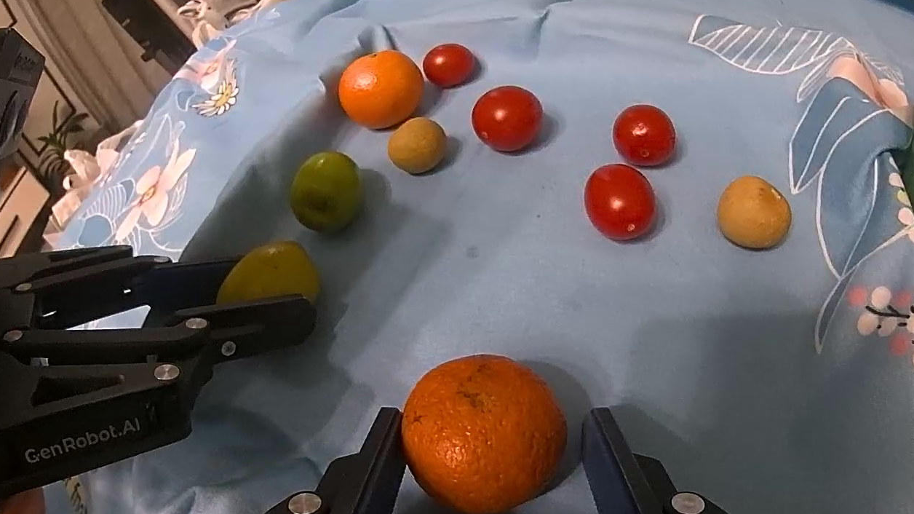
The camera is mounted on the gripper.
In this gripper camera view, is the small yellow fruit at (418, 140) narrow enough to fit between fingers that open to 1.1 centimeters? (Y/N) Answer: N.
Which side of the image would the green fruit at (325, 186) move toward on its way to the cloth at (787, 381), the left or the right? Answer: right
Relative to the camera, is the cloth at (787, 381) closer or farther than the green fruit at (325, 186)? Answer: closer
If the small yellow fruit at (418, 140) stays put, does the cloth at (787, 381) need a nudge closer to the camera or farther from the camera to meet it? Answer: farther
